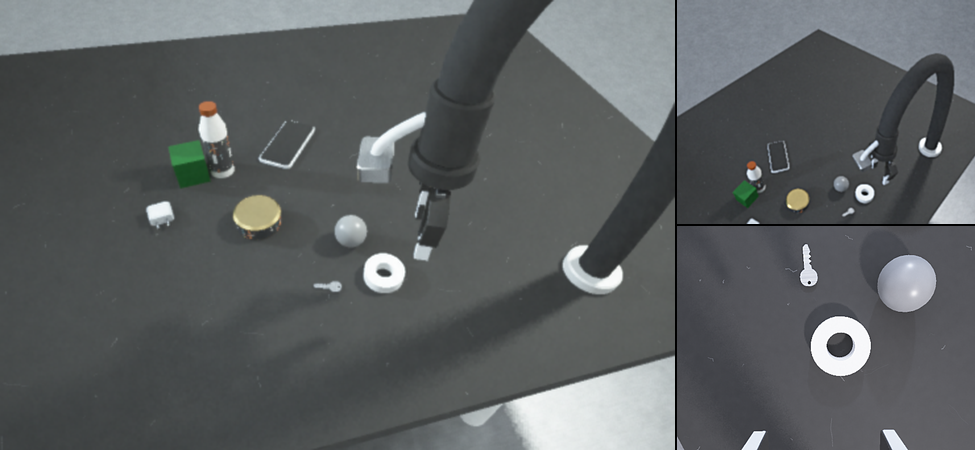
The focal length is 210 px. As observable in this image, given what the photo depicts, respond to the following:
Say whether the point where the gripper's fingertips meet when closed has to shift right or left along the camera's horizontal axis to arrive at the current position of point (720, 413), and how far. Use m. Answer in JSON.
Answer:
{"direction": "left", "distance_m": 0.130}

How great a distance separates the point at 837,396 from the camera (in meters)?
0.27

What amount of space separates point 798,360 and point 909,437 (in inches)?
6.71

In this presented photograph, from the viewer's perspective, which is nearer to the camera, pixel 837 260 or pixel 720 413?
pixel 837 260

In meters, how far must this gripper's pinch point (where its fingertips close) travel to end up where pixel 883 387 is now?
0.16

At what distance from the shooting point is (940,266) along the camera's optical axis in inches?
9.76

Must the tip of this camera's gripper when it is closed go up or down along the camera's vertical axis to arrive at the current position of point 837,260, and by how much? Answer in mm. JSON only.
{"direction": "up", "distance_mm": 152}

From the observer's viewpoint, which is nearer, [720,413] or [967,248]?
[967,248]

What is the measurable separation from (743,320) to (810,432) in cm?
16.1

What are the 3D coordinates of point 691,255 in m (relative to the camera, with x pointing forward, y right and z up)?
(0.246, -0.154, 0.094)

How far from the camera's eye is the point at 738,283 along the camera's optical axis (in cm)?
25.0

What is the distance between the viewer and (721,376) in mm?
262

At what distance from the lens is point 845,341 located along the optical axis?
257 millimetres

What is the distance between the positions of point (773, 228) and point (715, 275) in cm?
8.6

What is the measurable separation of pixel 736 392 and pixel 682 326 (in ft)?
0.33

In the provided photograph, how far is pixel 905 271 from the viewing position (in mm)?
196

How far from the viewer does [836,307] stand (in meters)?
0.25

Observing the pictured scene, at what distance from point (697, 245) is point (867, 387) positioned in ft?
0.85

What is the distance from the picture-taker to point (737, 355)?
25.9 cm

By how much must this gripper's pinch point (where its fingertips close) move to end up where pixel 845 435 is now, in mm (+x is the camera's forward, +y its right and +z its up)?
(145, 25, -60)

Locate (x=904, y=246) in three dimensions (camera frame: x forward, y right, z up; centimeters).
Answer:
(24.5, 8.9, 10.5)

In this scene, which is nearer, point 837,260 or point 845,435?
point 837,260

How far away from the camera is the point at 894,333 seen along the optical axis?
0.840ft

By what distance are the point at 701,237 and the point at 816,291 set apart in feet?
0.47

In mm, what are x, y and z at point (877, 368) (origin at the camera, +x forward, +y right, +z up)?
(261, 63, -37)
